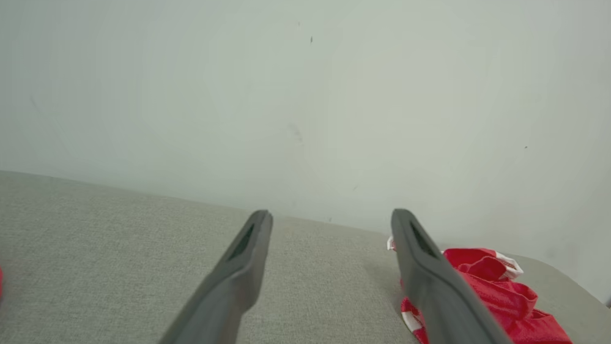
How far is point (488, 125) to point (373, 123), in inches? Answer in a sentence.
Between point (488, 125) and point (373, 123), the distance is 10.9 in.
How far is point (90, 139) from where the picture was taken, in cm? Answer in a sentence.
Seen from the camera, point (90, 139) lies at a depth of 52.3 cm.
